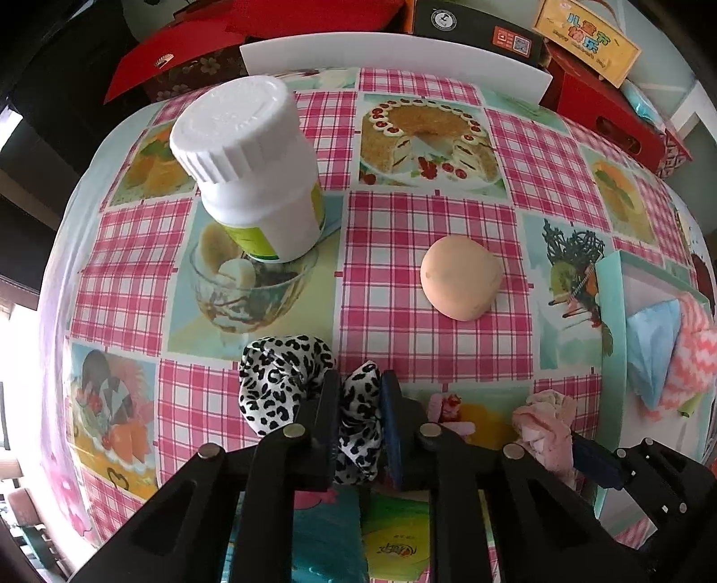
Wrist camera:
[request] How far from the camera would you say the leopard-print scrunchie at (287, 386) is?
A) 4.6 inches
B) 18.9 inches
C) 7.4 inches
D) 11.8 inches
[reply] A
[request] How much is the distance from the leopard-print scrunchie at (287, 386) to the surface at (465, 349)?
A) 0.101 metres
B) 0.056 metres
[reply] A
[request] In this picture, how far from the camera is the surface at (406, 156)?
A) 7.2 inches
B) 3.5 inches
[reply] A
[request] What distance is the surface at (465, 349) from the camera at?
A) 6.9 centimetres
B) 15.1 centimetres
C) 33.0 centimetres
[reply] B
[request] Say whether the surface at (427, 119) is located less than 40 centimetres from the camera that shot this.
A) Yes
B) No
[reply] A
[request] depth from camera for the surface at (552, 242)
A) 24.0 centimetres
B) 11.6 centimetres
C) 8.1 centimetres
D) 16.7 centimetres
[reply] D
